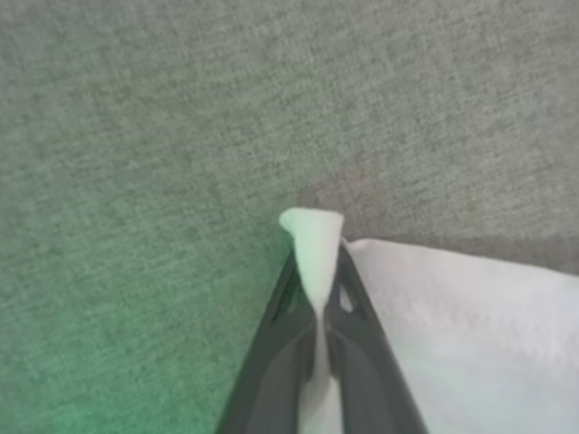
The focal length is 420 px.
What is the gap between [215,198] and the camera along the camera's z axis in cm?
9.7

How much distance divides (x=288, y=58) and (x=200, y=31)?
0.02m

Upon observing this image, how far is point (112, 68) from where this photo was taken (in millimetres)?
93

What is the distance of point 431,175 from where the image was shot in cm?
9.7

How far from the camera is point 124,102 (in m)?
0.09

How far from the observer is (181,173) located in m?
0.10

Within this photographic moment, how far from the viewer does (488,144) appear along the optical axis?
3.78 inches

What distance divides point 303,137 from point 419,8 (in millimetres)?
39

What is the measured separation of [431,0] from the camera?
9.1 centimetres

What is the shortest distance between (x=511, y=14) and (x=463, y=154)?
3.4 cm

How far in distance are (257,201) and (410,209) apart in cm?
3.6

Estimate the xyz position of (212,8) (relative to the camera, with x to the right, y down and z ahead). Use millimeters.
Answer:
(-16, -45, 91)

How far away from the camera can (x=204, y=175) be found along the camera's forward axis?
96 millimetres

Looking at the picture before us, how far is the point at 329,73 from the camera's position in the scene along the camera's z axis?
3.68 inches

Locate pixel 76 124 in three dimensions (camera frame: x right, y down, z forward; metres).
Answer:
(-0.046, -0.020, 0.094)

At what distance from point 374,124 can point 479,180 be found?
0.03 m

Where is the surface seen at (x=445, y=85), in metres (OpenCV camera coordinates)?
(0.037, -0.031, 0.094)

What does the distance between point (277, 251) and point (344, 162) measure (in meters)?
0.03
